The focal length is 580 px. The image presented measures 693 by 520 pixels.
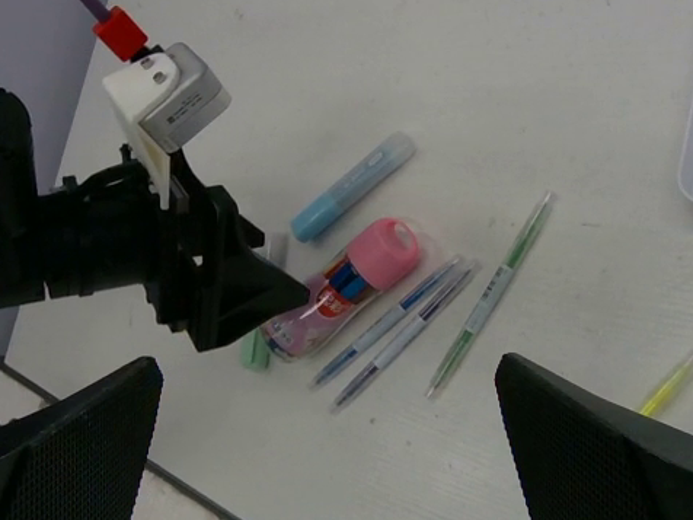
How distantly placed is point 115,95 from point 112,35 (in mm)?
31

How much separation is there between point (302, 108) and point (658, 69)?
0.284m

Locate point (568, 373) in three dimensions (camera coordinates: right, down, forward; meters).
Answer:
(0.130, 0.066, 0.334)

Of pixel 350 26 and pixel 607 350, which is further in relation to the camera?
pixel 350 26

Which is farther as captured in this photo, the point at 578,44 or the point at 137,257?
the point at 578,44

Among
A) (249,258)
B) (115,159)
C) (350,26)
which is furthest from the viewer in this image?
(115,159)

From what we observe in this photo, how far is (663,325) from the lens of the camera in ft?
1.021

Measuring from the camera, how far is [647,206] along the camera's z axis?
0.330 m

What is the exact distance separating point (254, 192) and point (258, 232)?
0.356 feet

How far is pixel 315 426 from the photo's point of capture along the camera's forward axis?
1.410 ft

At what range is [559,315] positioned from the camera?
0.344 metres

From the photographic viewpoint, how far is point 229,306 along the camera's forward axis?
34.3 cm

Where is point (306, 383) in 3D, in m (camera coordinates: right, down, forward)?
(-0.031, 0.097, 0.443)

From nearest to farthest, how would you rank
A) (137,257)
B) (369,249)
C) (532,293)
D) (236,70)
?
(137,257)
(532,293)
(369,249)
(236,70)

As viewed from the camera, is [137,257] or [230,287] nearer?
[137,257]

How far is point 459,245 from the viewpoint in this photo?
1.294 ft

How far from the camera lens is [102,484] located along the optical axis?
107 millimetres

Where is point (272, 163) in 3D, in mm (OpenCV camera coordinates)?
(-67, -87, 522)

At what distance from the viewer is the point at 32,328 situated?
72.5cm

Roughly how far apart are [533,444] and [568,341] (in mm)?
236

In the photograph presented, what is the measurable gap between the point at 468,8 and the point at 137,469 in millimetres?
412

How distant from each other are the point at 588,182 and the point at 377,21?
23.7 centimetres

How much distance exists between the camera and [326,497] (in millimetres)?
409
